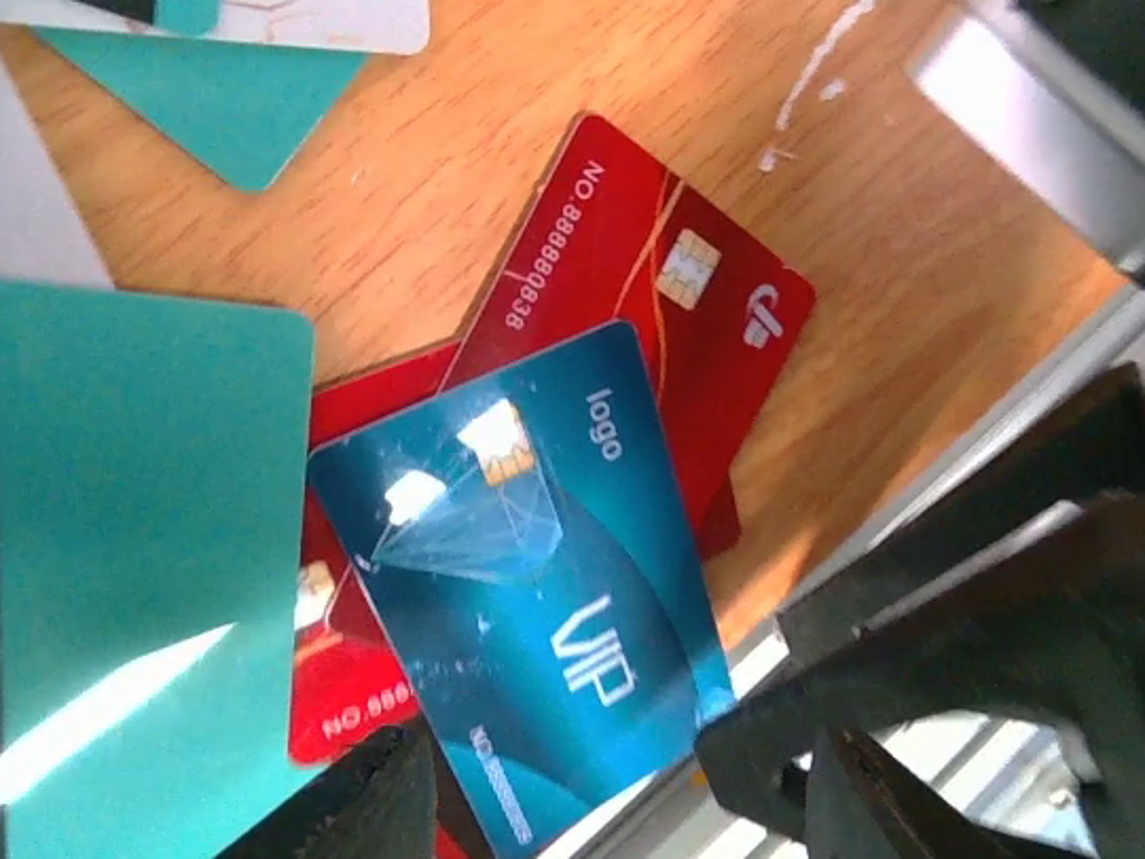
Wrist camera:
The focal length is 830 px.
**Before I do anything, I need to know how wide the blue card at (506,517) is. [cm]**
Around 5.3 cm across.

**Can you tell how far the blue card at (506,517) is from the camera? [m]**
The depth is 0.129 m.

